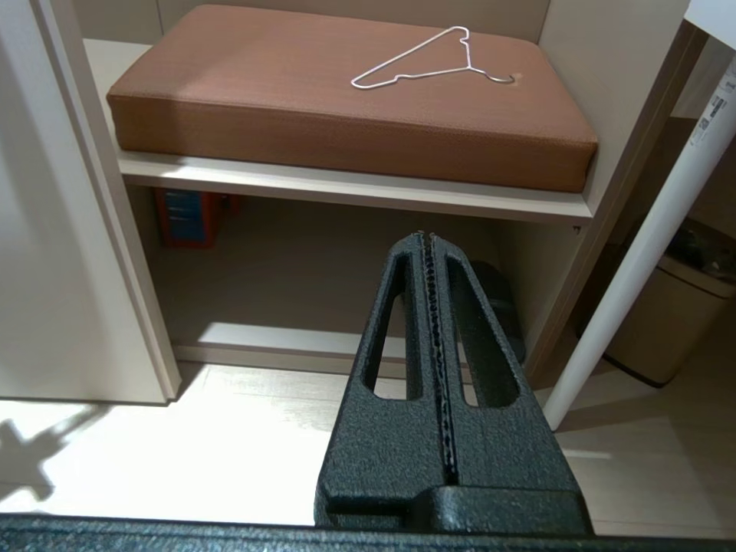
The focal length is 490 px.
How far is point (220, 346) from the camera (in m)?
0.930
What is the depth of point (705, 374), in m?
1.013
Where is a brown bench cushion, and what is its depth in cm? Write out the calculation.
Position in the image: (236, 93)
Endpoints: (125, 73), (582, 116)
Size in the image = sqrt((582 - 125)**2 + (116 - 73)**2) = 459 px
True size ~ 65.4 cm
Distance from the camera = focal length * true size / size in the image = 490 * 65.4 / 459 = 69.8 cm
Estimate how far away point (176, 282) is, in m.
1.023
